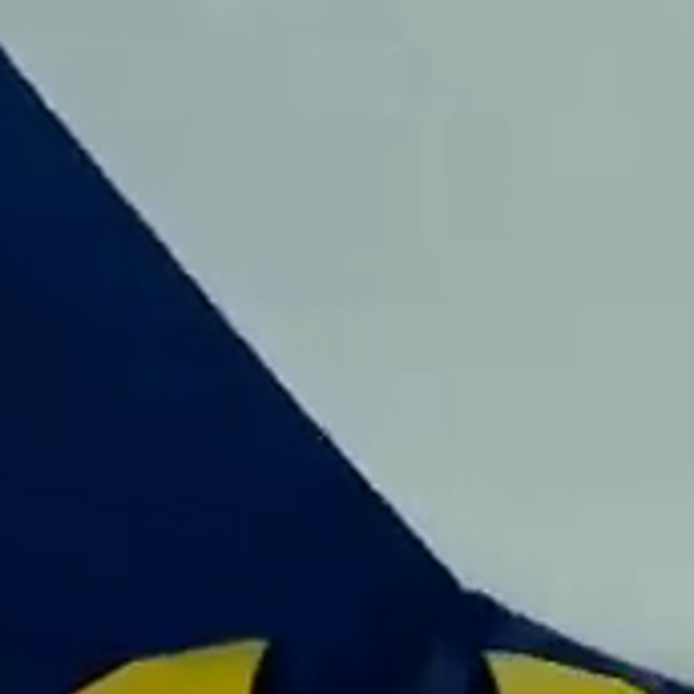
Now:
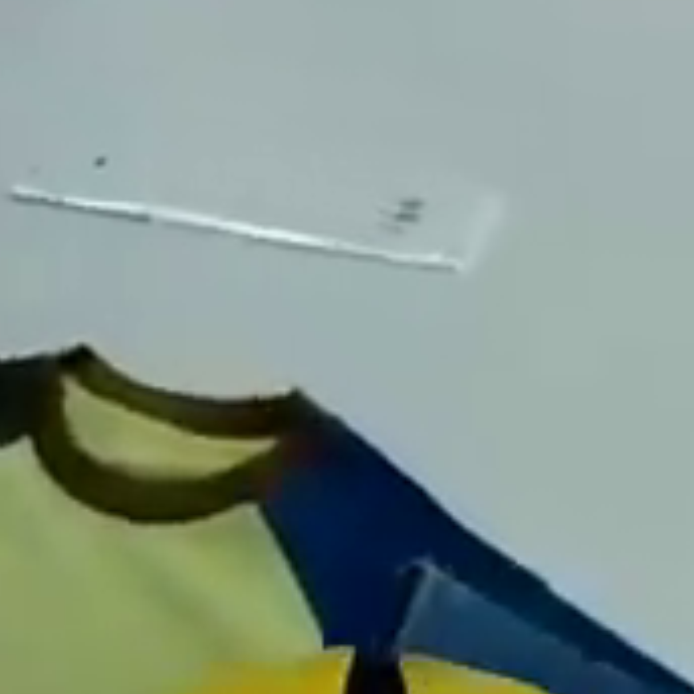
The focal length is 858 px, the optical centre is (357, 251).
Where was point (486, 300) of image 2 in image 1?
out of view
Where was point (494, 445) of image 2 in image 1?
out of view
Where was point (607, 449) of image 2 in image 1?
out of view
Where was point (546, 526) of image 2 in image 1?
out of view
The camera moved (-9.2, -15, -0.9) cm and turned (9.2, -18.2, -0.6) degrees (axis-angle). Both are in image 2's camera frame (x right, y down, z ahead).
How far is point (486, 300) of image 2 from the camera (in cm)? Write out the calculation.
Same point in image 1: out of view, so can't triangulate
Depth: about 37.6 cm
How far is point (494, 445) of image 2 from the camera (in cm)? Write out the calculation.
Same point in image 1: out of view, so can't triangulate
Depth: about 32.2 cm
